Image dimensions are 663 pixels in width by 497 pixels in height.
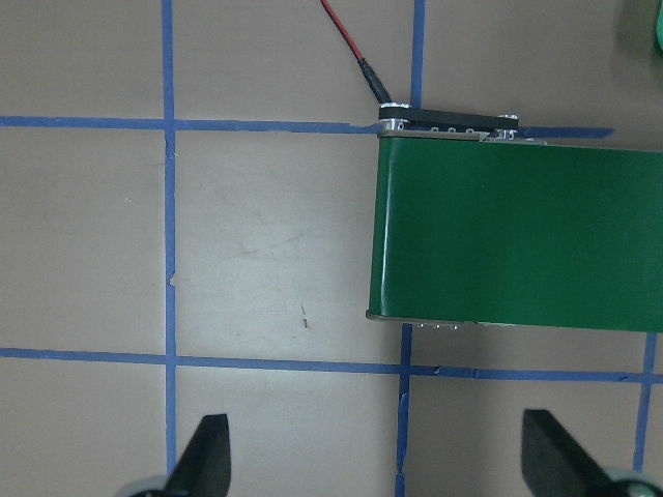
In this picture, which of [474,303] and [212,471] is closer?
[212,471]

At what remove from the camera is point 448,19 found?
0.447m

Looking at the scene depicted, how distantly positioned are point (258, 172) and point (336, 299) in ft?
0.484

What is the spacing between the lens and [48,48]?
0.466m

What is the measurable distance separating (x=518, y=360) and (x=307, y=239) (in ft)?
0.796

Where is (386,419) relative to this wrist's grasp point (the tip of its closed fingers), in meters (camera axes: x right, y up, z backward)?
(0.041, -0.116, -0.332)

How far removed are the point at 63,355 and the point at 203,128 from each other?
0.278 metres

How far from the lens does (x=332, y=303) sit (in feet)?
1.579

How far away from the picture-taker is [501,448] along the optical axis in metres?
0.490

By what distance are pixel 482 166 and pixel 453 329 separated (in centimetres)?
17.2

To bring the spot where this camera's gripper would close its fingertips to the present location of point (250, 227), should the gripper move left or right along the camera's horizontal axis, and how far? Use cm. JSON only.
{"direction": "left", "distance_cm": 9.6}

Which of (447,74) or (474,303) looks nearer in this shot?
(474,303)

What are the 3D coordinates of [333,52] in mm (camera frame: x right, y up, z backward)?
(-1, 188, -455)

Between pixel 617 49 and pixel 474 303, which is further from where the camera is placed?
pixel 617 49

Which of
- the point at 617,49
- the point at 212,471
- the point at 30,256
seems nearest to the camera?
the point at 212,471

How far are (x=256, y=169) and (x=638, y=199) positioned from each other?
33.5 cm

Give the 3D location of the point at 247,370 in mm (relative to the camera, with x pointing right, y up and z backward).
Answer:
(-90, -123, -494)

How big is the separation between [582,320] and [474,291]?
92mm

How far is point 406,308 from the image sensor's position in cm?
40.3

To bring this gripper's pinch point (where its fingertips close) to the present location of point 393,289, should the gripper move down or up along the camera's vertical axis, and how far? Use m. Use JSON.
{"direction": "up", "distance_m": 0.025}

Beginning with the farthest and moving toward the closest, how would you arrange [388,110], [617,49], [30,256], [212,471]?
[30,256] → [617,49] → [388,110] → [212,471]

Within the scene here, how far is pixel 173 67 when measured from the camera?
463 millimetres

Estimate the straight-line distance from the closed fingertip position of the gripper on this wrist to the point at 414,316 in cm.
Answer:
24.9

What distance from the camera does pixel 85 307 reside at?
1.618ft

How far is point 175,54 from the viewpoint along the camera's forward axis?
1.514 ft

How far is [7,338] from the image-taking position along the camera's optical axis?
501mm

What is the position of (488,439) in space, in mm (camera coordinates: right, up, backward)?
(157, -193, -490)
